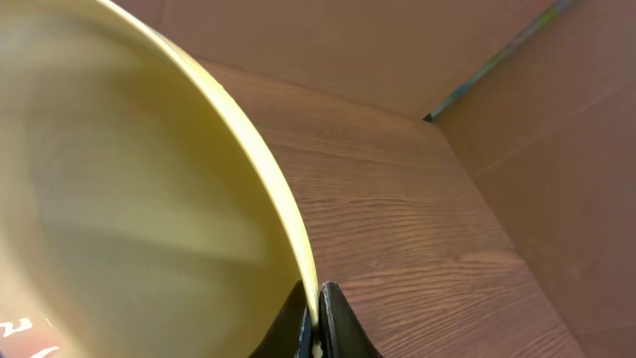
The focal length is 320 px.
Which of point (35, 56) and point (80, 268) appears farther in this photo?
point (80, 268)

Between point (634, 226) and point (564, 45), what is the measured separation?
0.351 metres

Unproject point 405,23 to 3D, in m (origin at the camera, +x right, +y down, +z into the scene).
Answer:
(0.172, -0.292, 0.608)

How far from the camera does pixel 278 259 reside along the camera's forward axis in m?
0.109

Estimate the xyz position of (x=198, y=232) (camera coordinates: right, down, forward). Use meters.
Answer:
(-0.043, 0.020, 0.120)

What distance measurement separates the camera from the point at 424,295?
47.9 centimetres

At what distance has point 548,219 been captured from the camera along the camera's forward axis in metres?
0.640

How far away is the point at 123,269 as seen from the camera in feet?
0.432

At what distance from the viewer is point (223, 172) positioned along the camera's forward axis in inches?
4.20

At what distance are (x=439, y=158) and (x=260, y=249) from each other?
0.794 metres

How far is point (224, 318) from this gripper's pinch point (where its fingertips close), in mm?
50

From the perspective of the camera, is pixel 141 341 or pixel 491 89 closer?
pixel 141 341

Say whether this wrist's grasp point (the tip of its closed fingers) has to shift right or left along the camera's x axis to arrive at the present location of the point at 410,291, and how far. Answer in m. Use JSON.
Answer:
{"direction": "right", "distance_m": 0.139}

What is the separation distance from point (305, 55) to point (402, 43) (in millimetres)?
210

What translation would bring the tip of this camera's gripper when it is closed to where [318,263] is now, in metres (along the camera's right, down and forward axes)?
(0.004, 0.073, 0.313)

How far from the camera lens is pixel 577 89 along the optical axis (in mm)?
599

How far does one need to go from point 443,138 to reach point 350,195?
1.619ft

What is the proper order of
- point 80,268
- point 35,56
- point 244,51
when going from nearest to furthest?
1. point 35,56
2. point 80,268
3. point 244,51

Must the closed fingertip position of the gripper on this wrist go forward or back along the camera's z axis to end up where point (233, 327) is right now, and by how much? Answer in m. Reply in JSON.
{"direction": "forward", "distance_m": 0.029}

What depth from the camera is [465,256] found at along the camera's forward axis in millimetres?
605

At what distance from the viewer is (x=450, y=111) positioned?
32.89 inches

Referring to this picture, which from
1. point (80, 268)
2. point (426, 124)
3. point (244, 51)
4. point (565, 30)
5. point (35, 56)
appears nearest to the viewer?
point (35, 56)

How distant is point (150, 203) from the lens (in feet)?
0.397

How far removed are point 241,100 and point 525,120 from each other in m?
0.579

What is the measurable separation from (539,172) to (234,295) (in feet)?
2.373

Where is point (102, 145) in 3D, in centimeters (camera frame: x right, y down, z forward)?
(-7.9, -1.2, 11.9)

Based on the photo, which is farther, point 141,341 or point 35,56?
point 141,341
